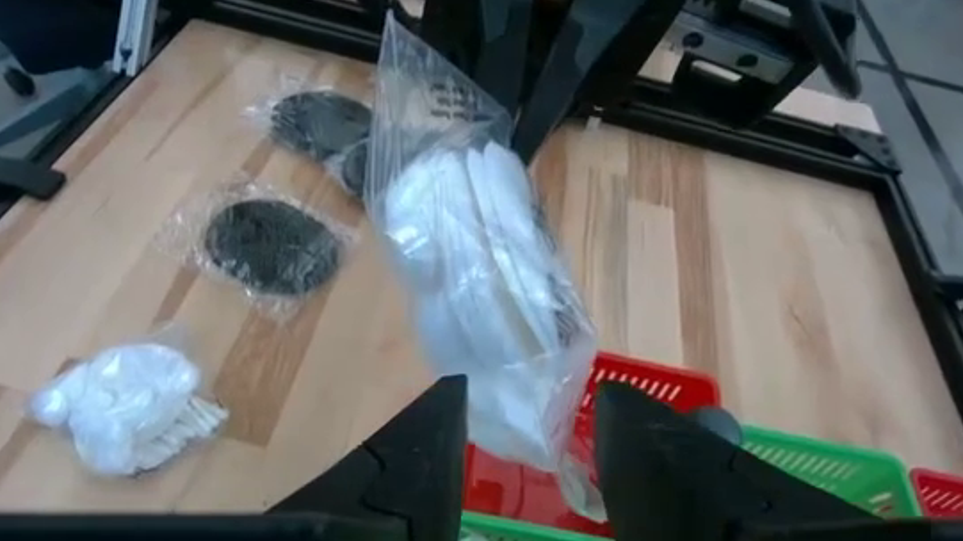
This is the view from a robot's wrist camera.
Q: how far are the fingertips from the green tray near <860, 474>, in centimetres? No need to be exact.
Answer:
34 centimetres.
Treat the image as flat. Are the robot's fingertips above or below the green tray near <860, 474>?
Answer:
Above.
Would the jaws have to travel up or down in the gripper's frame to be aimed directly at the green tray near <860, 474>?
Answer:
Down.
